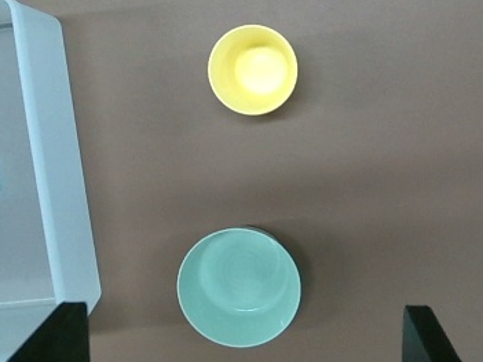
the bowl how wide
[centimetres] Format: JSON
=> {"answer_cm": 12.4}
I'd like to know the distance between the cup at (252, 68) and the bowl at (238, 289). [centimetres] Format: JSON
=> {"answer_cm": 23.2}
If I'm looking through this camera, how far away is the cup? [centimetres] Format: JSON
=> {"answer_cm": 53.5}
